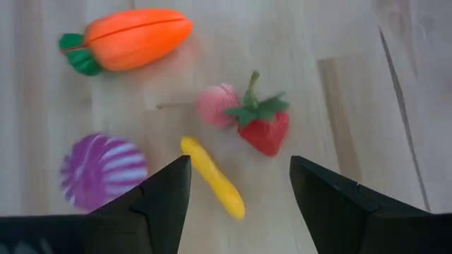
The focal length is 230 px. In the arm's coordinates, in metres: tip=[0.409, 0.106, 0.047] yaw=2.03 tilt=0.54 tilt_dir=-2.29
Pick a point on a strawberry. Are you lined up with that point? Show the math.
Strawberry: at (265, 127)
Going straight down, the gripper lands at: (257, 164)
Error right in the image ~ 0.008 m
Error up in the image ~ 0.022 m
Image right, in the arm's axes = (cos(yaw), sin(yaw)) = (cos(2.03), sin(2.03)) = (-0.443, 0.896)
Image up, in the arm's axes = (-sin(yaw), cos(yaw)) = (-0.896, -0.443)
Move = error right * image right + error up * image up = 0.008 * (-0.443, 0.896) + 0.022 * (-0.896, -0.443) = (-0.023, -0.003) m
New position = tip + move = (0.409, 0.106) + (-0.023, -0.003) = (0.386, 0.103) m
Length of the move = sqrt((-0.023)**2 + (-0.003)**2) = 0.023 m
Lined up (within 0.02 m)? 0.023 >= 0.02, so no
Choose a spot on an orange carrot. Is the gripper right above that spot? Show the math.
Orange carrot: at (131, 39)
Going straight down, the gripper lands at: (257, 164)
Error right in the image ~ -0.080 m
Error up in the image ~ 0.083 m
Image right, in the arm's axes = (cos(yaw), sin(yaw)) = (cos(2.03), sin(2.03)) = (-0.443, 0.896)
Image up, in the arm's axes = (-sin(yaw), cos(yaw)) = (-0.896, -0.443)
Move = error right * image right + error up * image up = -0.080 * (-0.443, 0.896) + 0.083 * (-0.896, -0.443) = (-0.039, -0.108) m
New position = tip + move = (0.409, 0.106) + (-0.039, -0.108) = (0.370, -0.002) m
Length of the move = sqrt((-0.039)**2 + (-0.108)**2) = 0.115 m
Lined up (within 0.02 m)? 0.115 >= 0.02, so no
